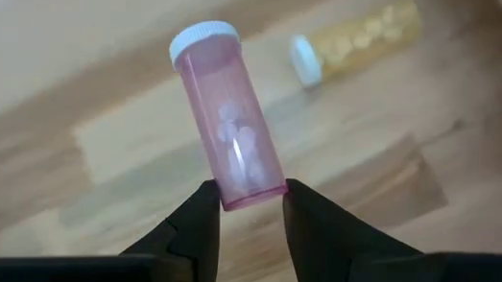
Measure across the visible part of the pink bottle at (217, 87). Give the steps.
True span ≈ 6.2 cm
Endpoints: (196, 24), (256, 201)
Span in the image = sqrt((256 - 196)^2 + (201 - 24)^2) = 187 px
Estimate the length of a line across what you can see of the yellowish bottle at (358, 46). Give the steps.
True span ≈ 2.8 cm
Endpoints: (349, 21), (365, 65)
Span in the image = sqrt((365 - 349)^2 + (65 - 21)^2) = 47 px
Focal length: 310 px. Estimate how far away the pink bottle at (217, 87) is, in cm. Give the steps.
Depth = focal length * true span / span in the image = 310 * 6.2 / 187 = 10.3 cm
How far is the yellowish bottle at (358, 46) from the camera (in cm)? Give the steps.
Depth = focal length * true span / span in the image = 310 * 2.8 / 47 = 18.5 cm
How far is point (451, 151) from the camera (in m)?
0.159
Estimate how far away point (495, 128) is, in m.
0.156
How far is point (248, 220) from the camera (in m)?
0.176
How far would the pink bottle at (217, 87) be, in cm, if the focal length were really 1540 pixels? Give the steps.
Depth = focal length * true span / span in the image = 1540 * 6.2 / 187 = 51.1 cm
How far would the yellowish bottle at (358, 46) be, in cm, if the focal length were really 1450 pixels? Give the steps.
Depth = focal length * true span / span in the image = 1450 * 2.8 / 47 = 86.4 cm
